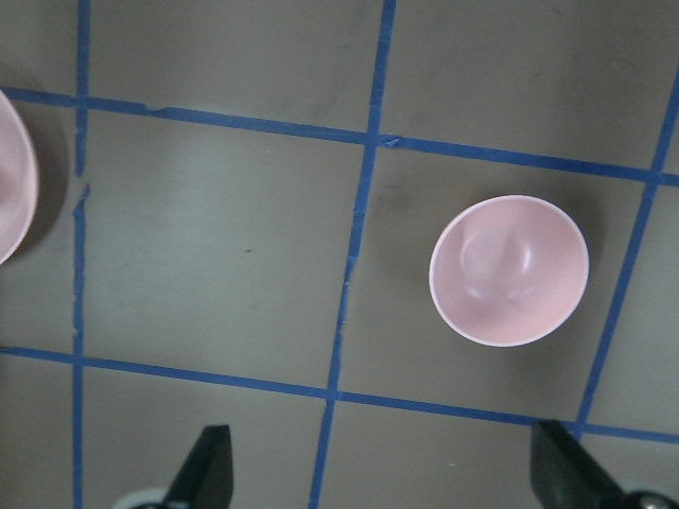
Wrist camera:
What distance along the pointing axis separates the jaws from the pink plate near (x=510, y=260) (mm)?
~270 millimeters.

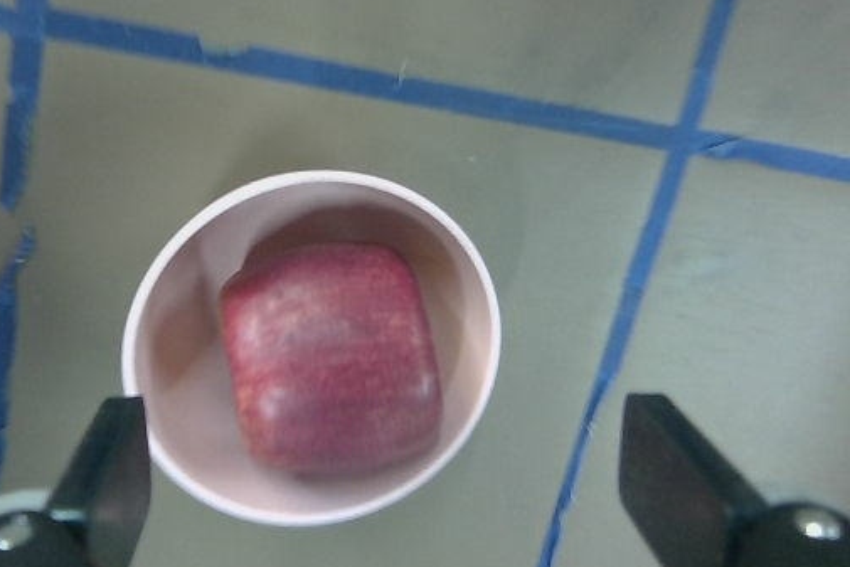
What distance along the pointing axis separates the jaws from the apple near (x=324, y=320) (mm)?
~72 millimeters.

